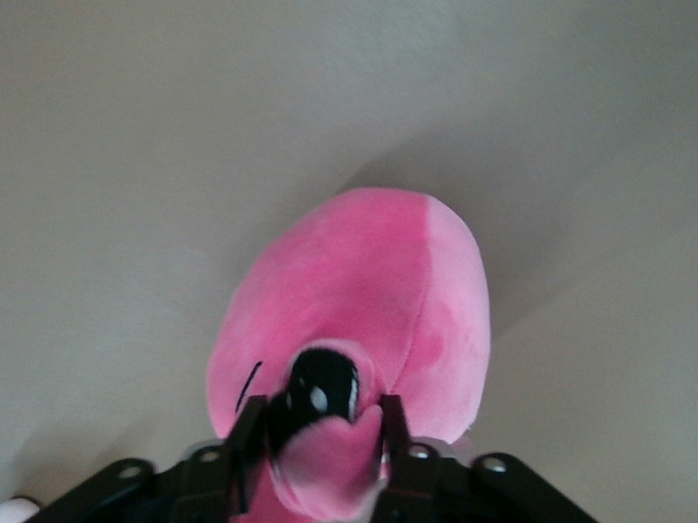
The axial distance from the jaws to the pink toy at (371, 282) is 1.6 cm.
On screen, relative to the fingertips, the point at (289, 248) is higher.
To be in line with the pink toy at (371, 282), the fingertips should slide 1.9 cm right.
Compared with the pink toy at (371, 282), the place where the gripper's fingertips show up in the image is lower.
